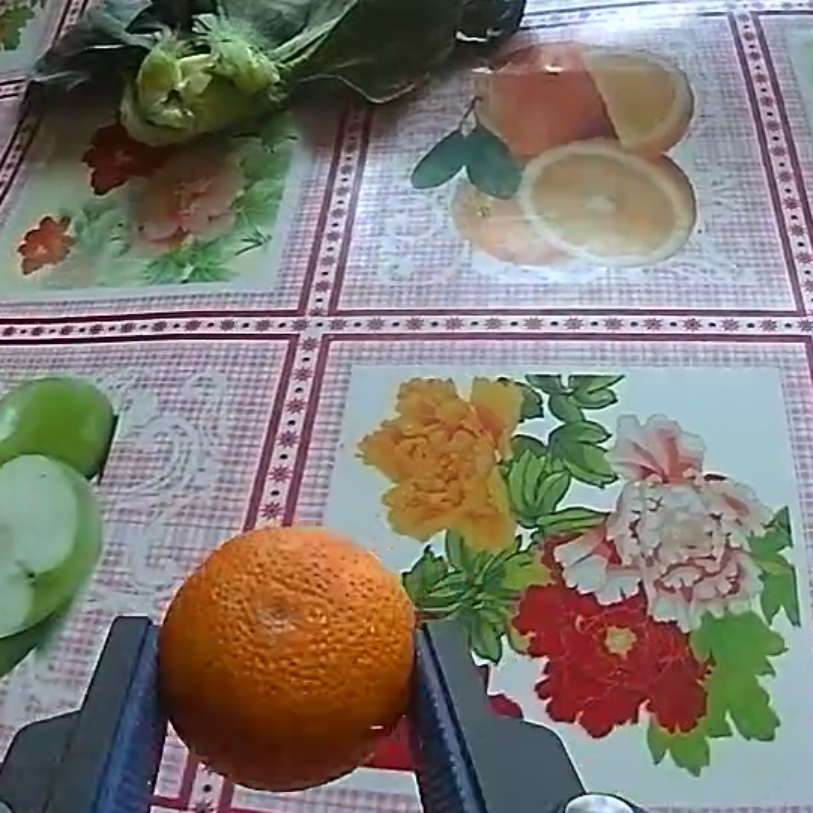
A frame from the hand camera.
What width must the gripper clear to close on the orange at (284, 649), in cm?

3.2 centimetres.

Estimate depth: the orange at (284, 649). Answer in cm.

10.8 centimetres.

